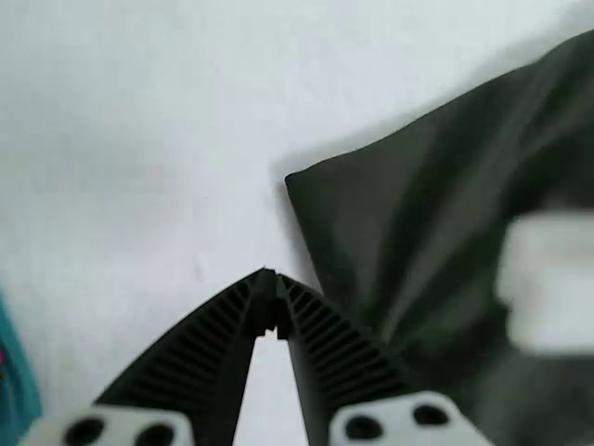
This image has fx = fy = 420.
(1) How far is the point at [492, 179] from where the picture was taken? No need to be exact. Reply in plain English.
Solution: Estimated at 7 inches.
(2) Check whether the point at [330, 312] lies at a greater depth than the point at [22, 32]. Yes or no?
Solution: No
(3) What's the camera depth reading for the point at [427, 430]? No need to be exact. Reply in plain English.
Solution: The depth is 3 inches.
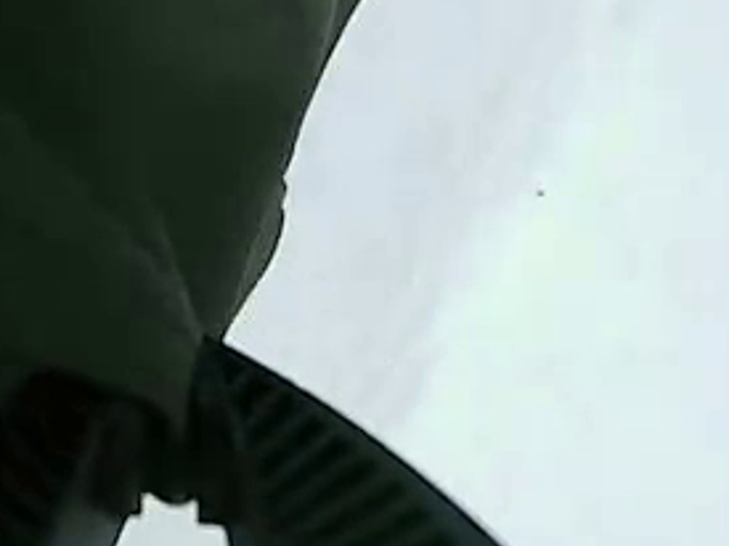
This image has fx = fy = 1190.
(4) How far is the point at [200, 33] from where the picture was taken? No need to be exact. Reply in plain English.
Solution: Estimated at 6 inches.
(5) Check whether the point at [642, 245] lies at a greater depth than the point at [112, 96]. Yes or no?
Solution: Yes
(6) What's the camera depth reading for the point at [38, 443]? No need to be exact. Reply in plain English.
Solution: The depth is 4 inches.
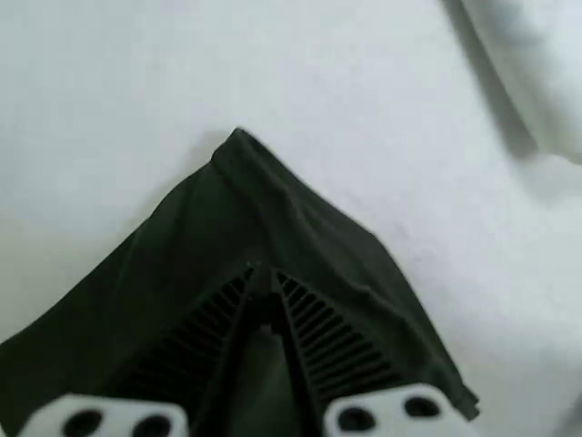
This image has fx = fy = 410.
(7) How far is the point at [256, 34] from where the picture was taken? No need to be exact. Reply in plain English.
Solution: Estimated at 8 inches.
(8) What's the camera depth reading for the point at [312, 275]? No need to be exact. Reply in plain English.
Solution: The depth is 8 inches.
